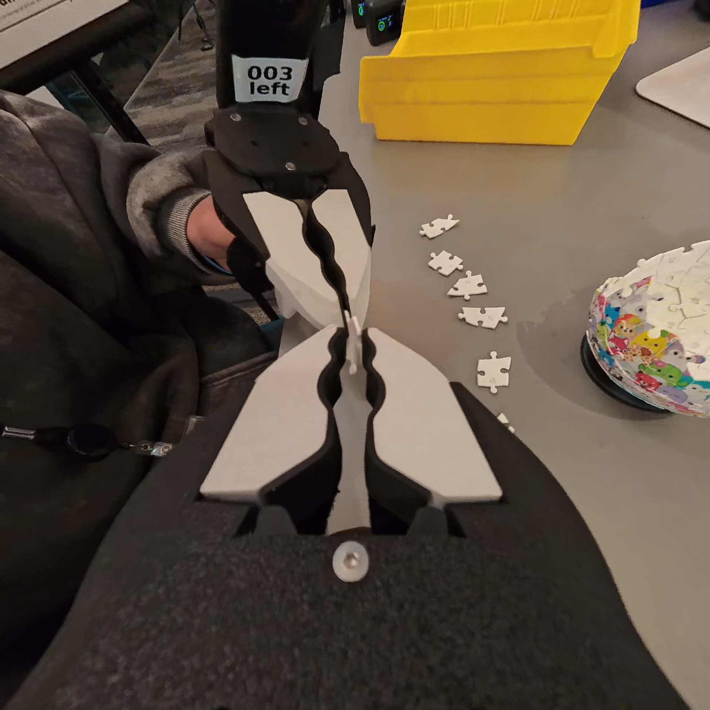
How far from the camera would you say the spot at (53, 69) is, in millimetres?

About 374 mm from the camera.

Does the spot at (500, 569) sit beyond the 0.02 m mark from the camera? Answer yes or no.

yes

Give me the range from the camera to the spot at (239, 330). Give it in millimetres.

409 mm from the camera.

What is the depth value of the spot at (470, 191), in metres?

Estimated at 0.379 m.

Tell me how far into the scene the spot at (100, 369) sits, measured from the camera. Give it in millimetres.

277 mm, roughly.

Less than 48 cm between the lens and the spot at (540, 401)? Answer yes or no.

yes

